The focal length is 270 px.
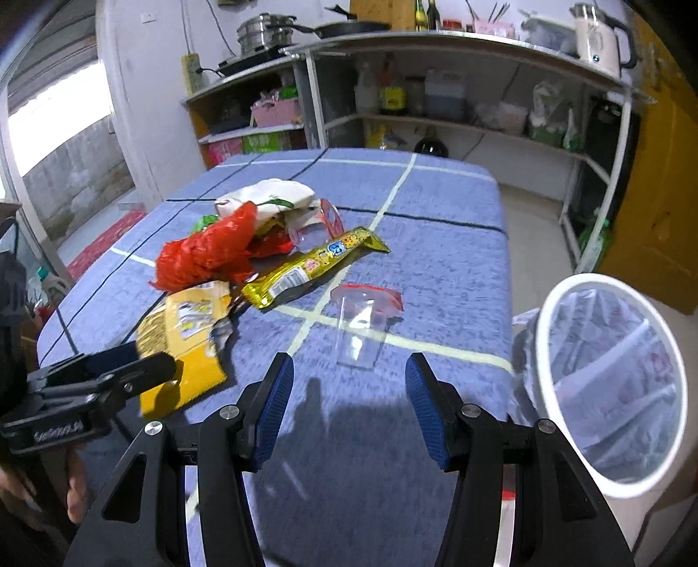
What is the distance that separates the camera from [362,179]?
1.172ft

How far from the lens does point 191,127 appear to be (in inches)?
38.61

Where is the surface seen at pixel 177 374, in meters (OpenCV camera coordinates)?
(-0.112, 0.053, 0.146)

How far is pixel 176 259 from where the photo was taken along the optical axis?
19.5 centimetres

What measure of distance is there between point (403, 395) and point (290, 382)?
70mm

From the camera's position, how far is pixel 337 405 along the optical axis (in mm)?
146

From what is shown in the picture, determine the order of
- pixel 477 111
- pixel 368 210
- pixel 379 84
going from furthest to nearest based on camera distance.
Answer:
pixel 379 84 → pixel 477 111 → pixel 368 210

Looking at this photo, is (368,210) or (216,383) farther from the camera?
(368,210)

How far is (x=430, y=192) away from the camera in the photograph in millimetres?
313

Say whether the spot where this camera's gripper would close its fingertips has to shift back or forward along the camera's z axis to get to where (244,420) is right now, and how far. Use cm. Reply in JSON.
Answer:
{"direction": "back", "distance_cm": 5.7}

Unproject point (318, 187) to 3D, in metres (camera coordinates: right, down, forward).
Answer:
(-0.041, -0.146, 0.351)

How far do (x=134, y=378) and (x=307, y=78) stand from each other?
0.963m

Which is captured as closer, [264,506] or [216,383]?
[264,506]

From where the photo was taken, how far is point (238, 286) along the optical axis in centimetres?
21.3

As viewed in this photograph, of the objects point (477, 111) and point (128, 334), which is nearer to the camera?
point (128, 334)

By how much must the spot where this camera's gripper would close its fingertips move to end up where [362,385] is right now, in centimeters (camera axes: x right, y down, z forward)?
(0.8, 1.9, 2.4)

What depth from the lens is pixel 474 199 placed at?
11.48 inches

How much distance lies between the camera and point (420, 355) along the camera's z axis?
0.112m

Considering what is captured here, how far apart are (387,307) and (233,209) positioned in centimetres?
17.2

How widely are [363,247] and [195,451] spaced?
21.4cm

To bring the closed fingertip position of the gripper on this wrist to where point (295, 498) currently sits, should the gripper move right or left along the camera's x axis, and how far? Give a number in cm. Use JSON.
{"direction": "left", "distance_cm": 2.8}

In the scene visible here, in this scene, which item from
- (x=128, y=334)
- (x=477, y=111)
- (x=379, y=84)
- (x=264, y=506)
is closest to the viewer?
(x=264, y=506)

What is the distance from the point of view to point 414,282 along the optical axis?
208 mm

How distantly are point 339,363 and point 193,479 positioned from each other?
4.84 inches

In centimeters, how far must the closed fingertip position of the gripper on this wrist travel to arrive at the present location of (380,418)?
3.9

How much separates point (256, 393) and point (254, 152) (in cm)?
125.5

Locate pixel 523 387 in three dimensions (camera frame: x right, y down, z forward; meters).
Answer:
(0.143, 0.077, 0.175)
